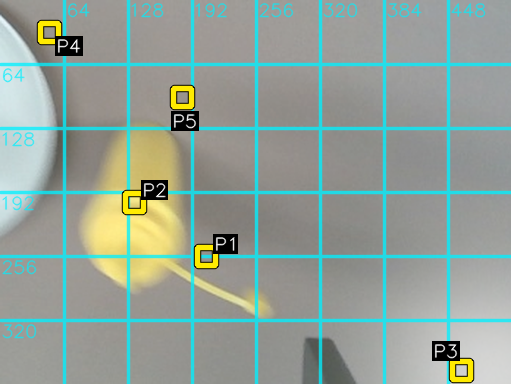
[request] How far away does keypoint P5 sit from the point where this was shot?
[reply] Approximately 39.9 cm
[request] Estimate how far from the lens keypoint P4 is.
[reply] Approximately 36.6 cm
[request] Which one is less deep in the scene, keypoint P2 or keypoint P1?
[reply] Keypoint P2
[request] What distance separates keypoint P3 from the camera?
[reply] Approximately 52.7 cm
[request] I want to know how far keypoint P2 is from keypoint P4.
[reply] Approximately 15.2 cm
